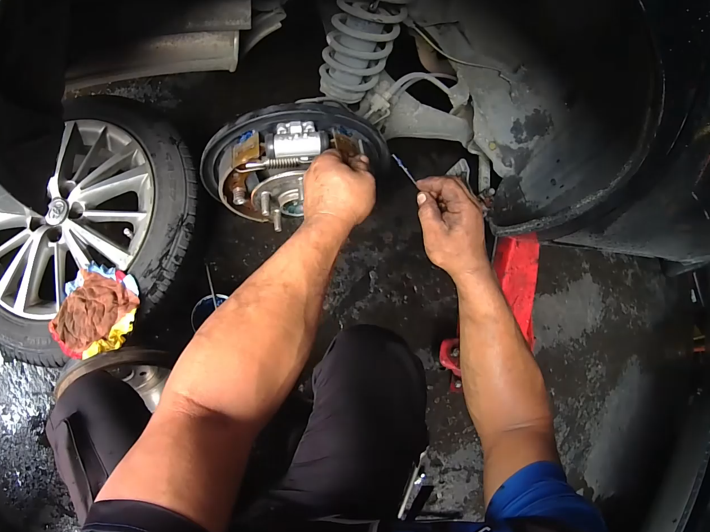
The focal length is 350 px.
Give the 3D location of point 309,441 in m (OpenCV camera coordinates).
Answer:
(-0.060, 0.264, 0.471)

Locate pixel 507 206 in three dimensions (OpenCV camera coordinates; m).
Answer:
(0.327, -0.126, 0.680)

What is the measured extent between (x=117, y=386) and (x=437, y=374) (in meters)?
0.75

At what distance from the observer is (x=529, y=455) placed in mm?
285

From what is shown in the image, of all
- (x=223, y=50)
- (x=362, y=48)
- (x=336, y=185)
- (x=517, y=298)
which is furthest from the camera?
(x=517, y=298)

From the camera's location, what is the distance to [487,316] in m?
0.38

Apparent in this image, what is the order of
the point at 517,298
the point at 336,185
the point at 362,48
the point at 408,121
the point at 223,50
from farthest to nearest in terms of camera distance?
the point at 517,298
the point at 408,121
the point at 362,48
the point at 223,50
the point at 336,185

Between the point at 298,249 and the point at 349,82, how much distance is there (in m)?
0.37

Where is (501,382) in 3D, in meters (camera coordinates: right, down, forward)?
(0.178, 0.131, 0.367)

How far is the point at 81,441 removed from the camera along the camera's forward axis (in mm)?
281

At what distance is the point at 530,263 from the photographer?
0.84 metres

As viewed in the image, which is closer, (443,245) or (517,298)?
(443,245)

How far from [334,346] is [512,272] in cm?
53.5

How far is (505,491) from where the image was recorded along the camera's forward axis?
271 millimetres

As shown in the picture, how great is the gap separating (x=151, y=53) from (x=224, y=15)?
0.416ft

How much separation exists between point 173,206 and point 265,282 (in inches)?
14.31

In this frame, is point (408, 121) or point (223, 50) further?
point (408, 121)

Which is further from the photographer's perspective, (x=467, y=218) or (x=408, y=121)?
(x=408, y=121)

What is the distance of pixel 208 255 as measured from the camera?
2.406 ft

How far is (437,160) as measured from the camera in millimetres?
1105

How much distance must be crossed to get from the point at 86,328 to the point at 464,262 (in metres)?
0.56

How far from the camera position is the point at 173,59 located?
40.8cm

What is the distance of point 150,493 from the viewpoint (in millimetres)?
149
